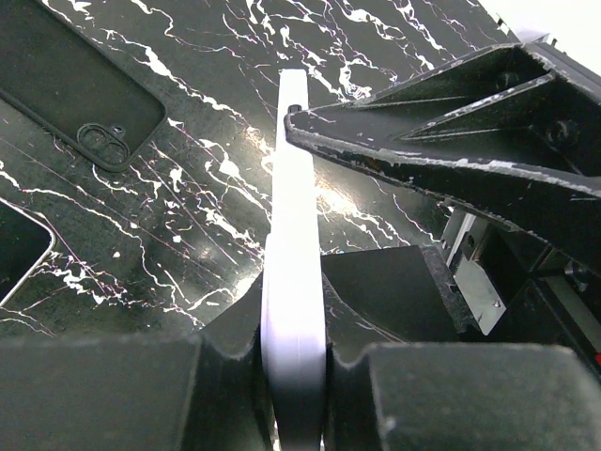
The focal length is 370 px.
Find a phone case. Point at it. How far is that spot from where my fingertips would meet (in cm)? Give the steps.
Where the fingertips would meet: at (297, 276), depth: about 14.9 cm
Phone case: at (57, 77), depth: about 28.4 cm
Forward = object depth - fingertip depth = 28.4 - 14.9 = 13.5 cm
Right of the fingertips: about -19.0 cm
Down from the fingertips: about -13.8 cm
Distance = sqrt(forward^2 + right^2 + down^2) = sqrt(13.5^2 + (-19.0)^2 + (-13.8)^2) = 27.1 cm
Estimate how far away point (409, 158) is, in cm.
9.8
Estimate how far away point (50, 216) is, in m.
0.28
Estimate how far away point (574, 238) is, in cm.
8.1
